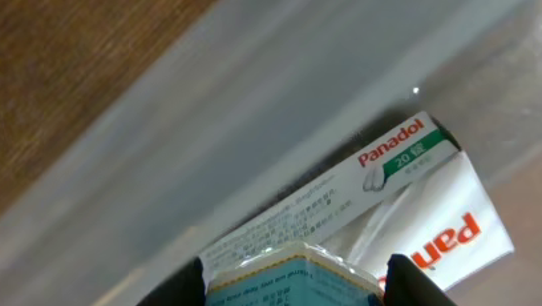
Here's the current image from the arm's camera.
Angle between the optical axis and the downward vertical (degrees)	33
